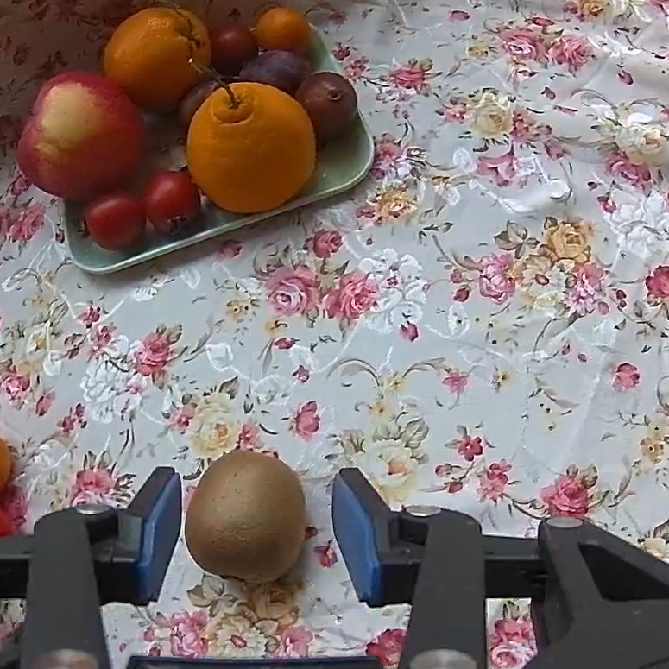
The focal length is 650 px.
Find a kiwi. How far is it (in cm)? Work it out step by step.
Location: (242, 527)
Edges: (233, 576), (262, 453)
Apparent span = √((262 − 233)² + (576 − 453)²) = 126 px
Physical span ≈ 5.5 cm
Depth = focal length × physical span ÷ apparent span = 650 × 5.5 ÷ 126 = 28.4 cm
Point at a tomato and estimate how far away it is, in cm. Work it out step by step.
Location: (171, 196)
Edges: (172, 171), (172, 233)
Apparent span = 233 − 171 = 62 px
Physical span ≈ 3.5 cm
Depth = focal length × physical span ÷ apparent span = 650 × 3.5 ÷ 62 = 36.7 cm
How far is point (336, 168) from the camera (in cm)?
35.2
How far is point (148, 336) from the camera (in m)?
0.348
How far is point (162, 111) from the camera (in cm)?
37.4
